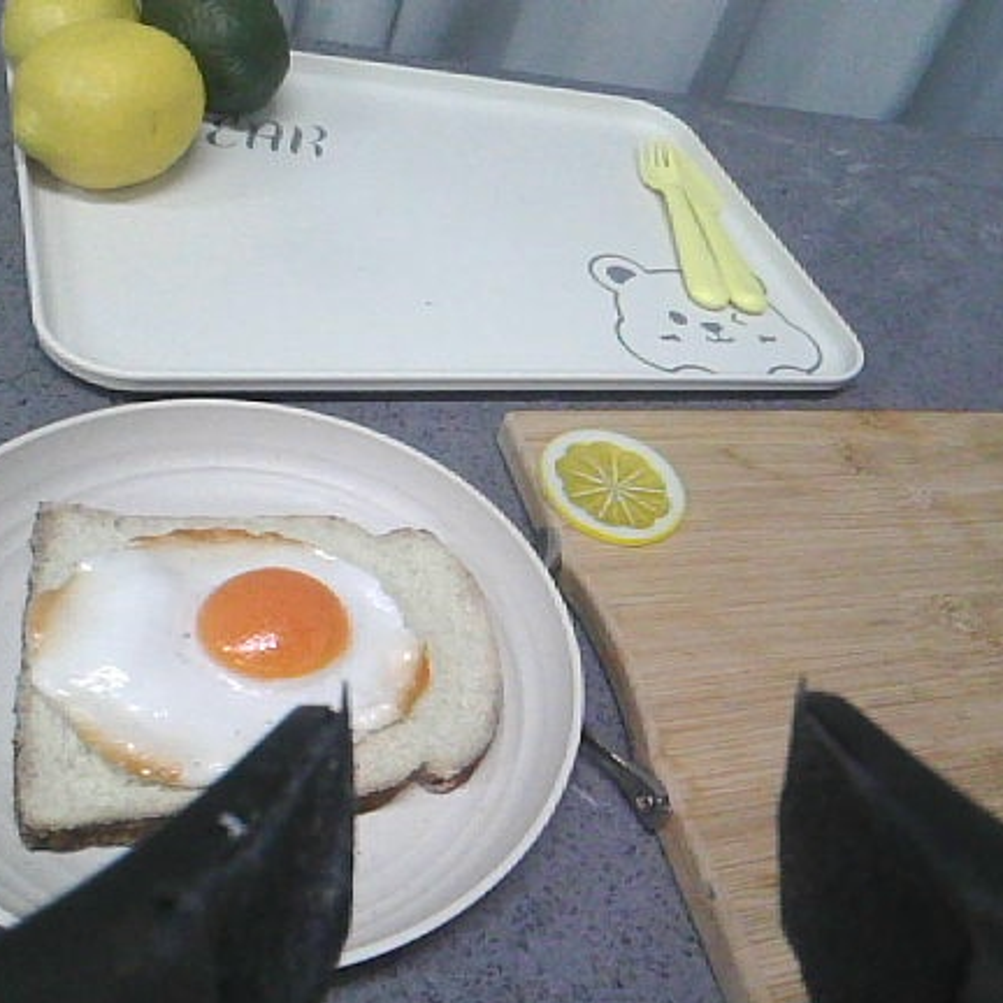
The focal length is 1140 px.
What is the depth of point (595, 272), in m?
0.57
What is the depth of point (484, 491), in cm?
43.4
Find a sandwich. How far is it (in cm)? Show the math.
Position in the image: (240, 662)
Opposite edges: (19, 676), (500, 676)
Apparent span = 500 - 19 = 481 px
Physical span ≈ 13.2 cm
Distance from the camera = focal length * physical span / apparent span = 1140 * 13.2 / 481 = 31.3 cm
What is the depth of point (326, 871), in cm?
10.4
